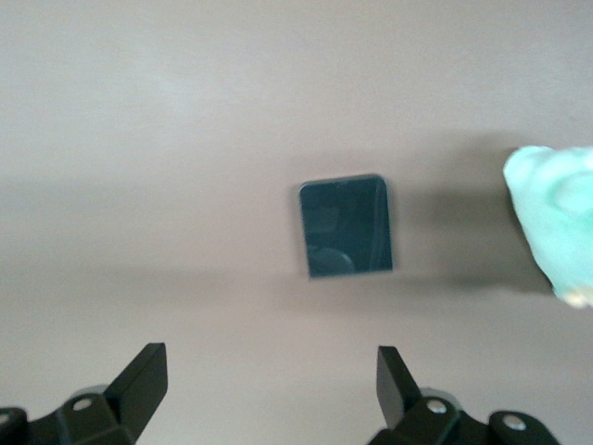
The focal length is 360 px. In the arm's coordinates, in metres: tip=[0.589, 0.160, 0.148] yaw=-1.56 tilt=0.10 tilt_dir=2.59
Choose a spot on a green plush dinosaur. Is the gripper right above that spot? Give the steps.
Green plush dinosaur: pixel (548, 181)
Spot straight below the gripper: (294, 255)
Error right in the picture ≈ 0.168 m
Error up in the picture ≈ 0.071 m
Picture right, in the arm's axes = (cos(yaw), sin(yaw)) = (cos(-1.56), sin(-1.56)) = (0.011, -1.000)
Picture up, in the arm's axes = (-sin(yaw), cos(yaw)) = (1.000, 0.011)
Move = error right × picture right + error up × picture up = 0.168 × (0.011, -1.000) + 0.071 × (1.000, 0.011) = (0.073, -0.167) m
Goal = tip + move = (0.589, 0.160) + (0.073, -0.167) = (0.662, -0.007) m
Length of the move = √(0.073² + (-0.167)²) = 0.182 m
Lined up (within 0.02 m)? 0.182 ≥ 0.02, so no
